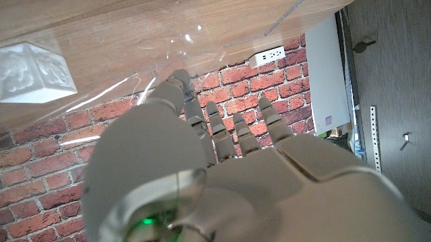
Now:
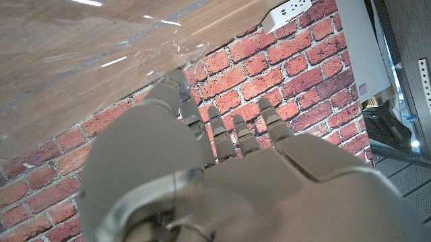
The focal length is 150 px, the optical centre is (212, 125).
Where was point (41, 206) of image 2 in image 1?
[40, 172]
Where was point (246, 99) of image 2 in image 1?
[228, 114]
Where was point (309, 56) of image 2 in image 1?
[280, 91]
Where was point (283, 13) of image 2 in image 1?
[263, 58]
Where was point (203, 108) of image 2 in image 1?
hidden
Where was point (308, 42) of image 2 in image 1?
[281, 79]
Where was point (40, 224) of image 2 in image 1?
[36, 187]
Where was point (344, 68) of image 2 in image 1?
[305, 105]
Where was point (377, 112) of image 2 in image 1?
[337, 141]
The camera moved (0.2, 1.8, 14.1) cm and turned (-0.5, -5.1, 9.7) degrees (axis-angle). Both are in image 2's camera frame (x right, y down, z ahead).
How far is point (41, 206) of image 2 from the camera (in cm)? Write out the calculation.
In image 1: (40, 172)
Lens distortion: small, but non-square pixels can throw off triangulation
Depth ≈ 54.0 cm
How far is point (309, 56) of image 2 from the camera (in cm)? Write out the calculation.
In image 1: (280, 91)
Lens distortion: small, but non-square pixels can throw off triangulation
Depth ≈ 58.6 cm
